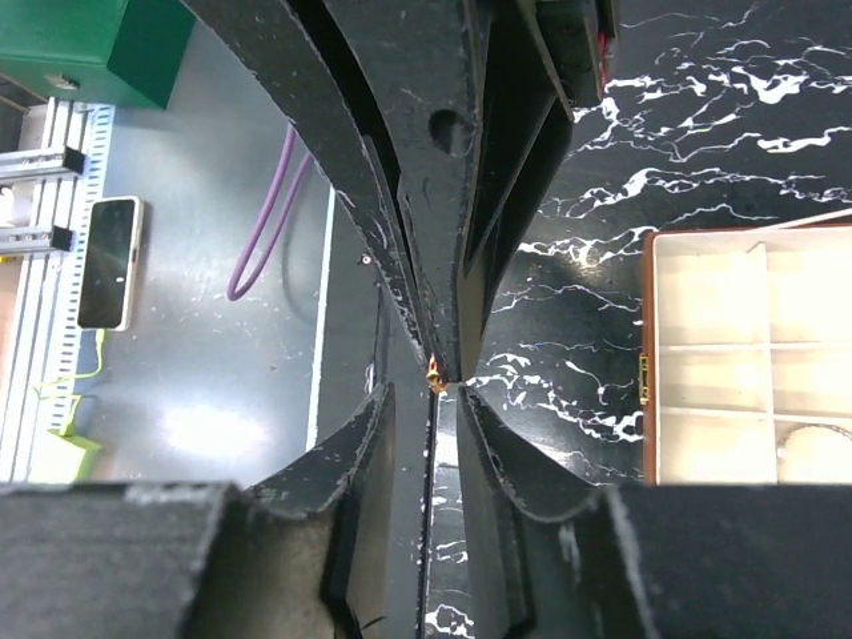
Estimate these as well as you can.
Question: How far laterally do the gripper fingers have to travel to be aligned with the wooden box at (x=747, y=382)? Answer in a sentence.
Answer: The TCP must translate sideways to align with the wooden box at (x=747, y=382), by 10.2 inches to the right.

